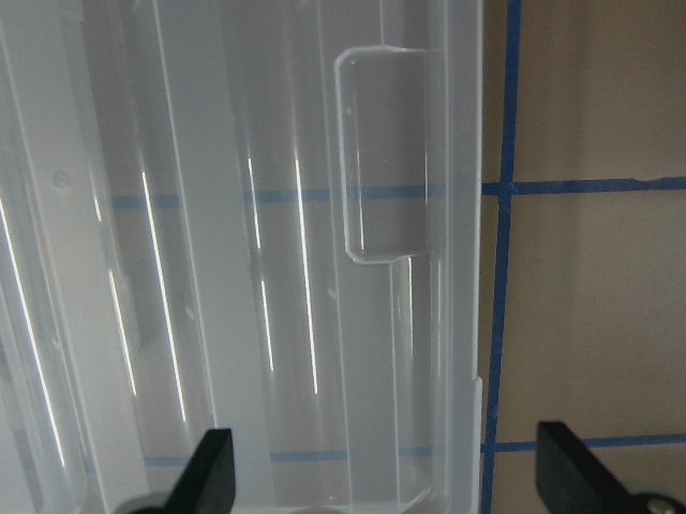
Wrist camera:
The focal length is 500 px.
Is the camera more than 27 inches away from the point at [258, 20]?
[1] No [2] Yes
[1]
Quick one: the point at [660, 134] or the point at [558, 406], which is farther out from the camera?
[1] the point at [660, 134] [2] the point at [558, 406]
[2]
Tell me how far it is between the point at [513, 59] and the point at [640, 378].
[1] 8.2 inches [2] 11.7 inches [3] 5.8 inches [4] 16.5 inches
[2]
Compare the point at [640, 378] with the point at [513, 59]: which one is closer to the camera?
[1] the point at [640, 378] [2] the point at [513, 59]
[2]
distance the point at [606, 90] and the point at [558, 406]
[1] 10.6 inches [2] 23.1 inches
[1]
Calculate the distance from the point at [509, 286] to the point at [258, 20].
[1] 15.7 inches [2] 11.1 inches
[2]
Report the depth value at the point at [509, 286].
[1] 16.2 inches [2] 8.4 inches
[1]
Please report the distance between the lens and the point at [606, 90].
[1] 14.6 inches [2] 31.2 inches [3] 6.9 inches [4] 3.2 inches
[1]
